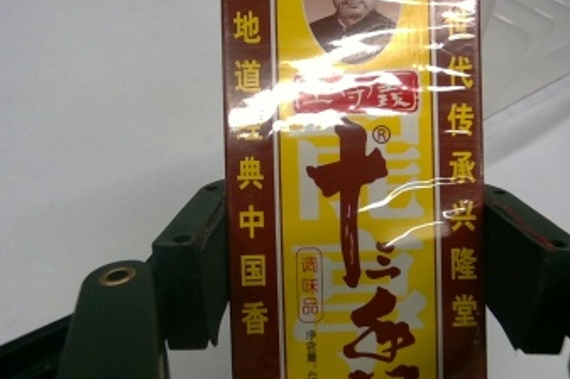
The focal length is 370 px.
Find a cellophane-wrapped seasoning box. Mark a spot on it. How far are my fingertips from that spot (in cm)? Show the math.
Where the fingertips would meet: at (346, 209), depth ≈ 11.4 cm
Cellophane-wrapped seasoning box: at (352, 61), depth ≈ 7.5 cm
Ahead = object depth − fingertip depth = 7.5 − 11.4 = -3.9 cm
Right of the fingertips ≈ -0.2 cm
Down from the fingertips ≈ -3.3 cm
Straight-line distance = √(ahead² + right² + down²) = √((-3.9)² + (-0.2)² + (-3.3)²) = 5.1 cm
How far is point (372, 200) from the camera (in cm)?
7.5
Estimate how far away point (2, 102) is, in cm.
23.4
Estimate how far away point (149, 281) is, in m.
0.061
